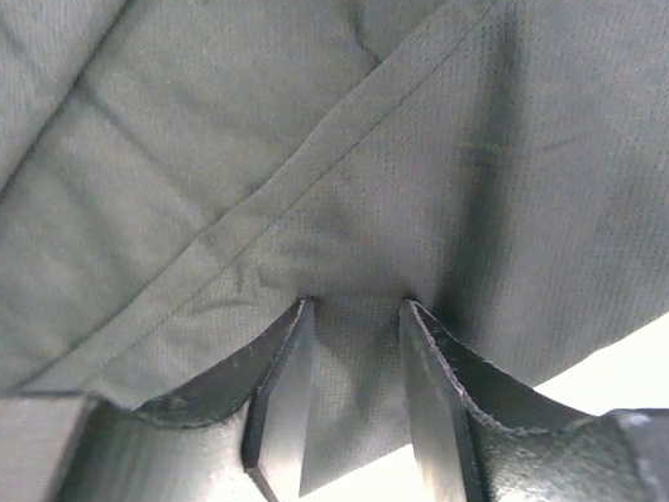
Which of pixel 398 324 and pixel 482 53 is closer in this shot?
pixel 482 53

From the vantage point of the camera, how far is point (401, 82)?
0.115 metres

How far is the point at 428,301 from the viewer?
142mm

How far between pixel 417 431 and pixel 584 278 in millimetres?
62

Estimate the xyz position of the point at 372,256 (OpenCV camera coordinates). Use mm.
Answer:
(10, 1, 136)

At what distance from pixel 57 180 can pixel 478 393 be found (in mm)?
127

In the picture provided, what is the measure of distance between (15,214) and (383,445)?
5.48 inches

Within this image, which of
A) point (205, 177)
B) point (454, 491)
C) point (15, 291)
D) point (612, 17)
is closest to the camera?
point (454, 491)

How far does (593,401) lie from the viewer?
154 millimetres

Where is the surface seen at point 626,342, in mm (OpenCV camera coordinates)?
(87, 27, 142)

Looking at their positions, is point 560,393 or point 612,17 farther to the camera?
point 560,393

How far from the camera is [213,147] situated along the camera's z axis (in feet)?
0.427

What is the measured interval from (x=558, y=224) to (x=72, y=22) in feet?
0.414

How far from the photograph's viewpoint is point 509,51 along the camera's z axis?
10.7cm

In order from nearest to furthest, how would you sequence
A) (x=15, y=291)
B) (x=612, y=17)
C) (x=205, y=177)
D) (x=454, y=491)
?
(x=454, y=491)
(x=612, y=17)
(x=205, y=177)
(x=15, y=291)

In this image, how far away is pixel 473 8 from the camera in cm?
10.4

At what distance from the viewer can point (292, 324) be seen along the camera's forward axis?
0.123 metres

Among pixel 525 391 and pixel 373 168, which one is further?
pixel 373 168

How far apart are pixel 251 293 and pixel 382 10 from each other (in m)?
0.084

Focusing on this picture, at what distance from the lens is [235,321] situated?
0.154m

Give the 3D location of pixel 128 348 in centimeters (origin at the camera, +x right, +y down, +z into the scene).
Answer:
(-6.9, 3.3, 17.0)

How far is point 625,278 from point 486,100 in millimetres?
62

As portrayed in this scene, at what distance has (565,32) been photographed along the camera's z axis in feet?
0.341
